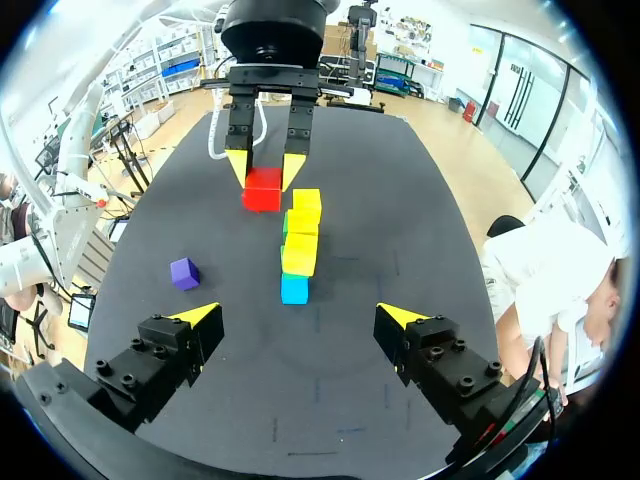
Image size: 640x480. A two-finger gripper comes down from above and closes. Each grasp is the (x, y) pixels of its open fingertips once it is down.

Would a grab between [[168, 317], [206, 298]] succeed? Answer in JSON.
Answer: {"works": false, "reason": "misses"}

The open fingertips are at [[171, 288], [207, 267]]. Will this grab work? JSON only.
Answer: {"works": true}

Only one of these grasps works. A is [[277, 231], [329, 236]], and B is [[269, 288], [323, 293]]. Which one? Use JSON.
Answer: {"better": "A", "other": "slips"}

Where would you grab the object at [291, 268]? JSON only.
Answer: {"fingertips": [[278, 237], [326, 242]]}

